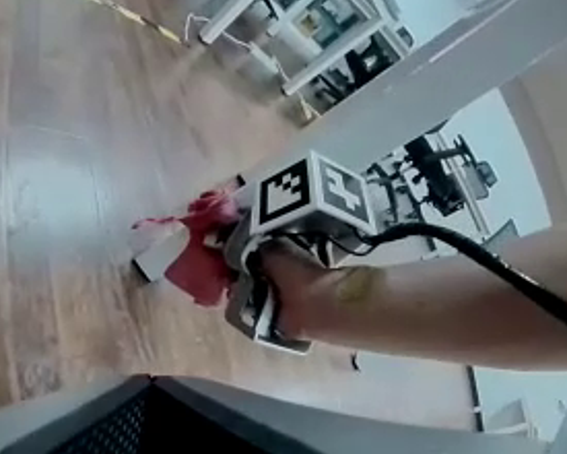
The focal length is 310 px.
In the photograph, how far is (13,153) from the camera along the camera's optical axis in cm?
36.9

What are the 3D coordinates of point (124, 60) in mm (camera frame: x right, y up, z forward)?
(-405, 477, 734)

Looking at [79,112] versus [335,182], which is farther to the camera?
[79,112]

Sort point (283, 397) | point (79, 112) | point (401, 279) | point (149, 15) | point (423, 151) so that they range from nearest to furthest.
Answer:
point (401, 279) → point (79, 112) → point (283, 397) → point (149, 15) → point (423, 151)

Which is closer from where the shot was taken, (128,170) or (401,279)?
(401,279)

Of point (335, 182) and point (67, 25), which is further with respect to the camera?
point (67, 25)

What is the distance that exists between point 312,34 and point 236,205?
438.9 cm

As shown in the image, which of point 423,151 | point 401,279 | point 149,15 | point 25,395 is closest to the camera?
point 401,279

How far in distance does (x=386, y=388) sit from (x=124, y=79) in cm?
155.5

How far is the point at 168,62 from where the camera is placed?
926mm

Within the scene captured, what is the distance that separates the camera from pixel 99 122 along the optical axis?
56.7 centimetres

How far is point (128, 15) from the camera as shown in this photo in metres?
0.868

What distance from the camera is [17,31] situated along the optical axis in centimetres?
45.2

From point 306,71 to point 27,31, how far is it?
1636 millimetres

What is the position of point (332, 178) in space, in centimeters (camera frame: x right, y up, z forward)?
(4.2, 4.0, 27.6)

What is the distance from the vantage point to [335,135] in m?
0.845

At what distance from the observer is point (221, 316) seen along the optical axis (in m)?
0.653

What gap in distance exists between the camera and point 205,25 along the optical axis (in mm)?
1394

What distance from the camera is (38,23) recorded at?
1.679ft

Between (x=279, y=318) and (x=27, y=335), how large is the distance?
1.076 ft

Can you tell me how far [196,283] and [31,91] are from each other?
50.2 centimetres

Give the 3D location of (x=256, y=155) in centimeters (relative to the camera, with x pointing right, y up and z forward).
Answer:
(-8.9, 25.7, 114.6)

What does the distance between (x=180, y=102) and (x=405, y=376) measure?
1722 millimetres
